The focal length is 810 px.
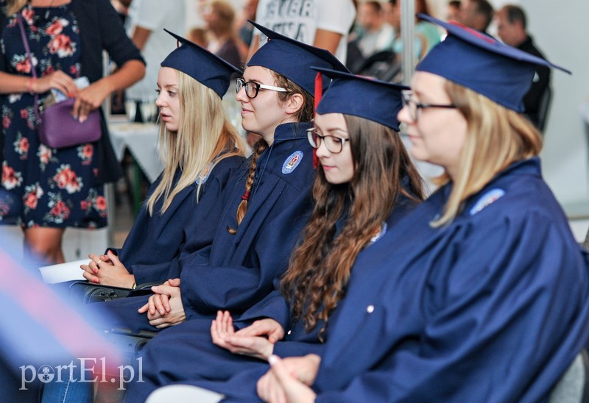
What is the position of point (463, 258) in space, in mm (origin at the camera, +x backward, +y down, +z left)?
(-1650, 117, -345)

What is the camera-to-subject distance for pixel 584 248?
6.66 ft

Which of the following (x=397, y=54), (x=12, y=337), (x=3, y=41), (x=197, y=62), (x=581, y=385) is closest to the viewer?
(x=581, y=385)

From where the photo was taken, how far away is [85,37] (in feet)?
12.4

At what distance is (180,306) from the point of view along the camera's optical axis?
2514 mm

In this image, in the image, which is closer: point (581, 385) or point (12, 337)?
point (581, 385)

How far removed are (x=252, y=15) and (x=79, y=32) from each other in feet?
12.6

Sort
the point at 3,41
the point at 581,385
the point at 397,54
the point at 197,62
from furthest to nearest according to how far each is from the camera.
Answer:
the point at 397,54
the point at 3,41
the point at 197,62
the point at 581,385

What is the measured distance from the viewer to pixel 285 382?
1.76 m

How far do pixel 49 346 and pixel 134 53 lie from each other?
1966 millimetres

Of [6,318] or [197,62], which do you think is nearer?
[6,318]

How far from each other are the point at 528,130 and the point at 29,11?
2722mm

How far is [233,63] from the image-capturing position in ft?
23.2

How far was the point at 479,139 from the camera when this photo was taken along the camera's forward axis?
1.68 m

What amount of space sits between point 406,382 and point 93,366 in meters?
1.01

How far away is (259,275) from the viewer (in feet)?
7.98

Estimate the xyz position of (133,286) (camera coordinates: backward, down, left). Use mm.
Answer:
(-2904, 306, 578)

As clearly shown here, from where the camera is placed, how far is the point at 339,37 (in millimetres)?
3967

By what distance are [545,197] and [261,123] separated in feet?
4.12

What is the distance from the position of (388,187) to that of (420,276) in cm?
43

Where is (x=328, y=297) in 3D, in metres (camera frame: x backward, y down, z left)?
(-2.03, 0.24, -0.09)

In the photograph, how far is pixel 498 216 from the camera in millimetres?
1639

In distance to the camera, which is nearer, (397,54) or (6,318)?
(6,318)
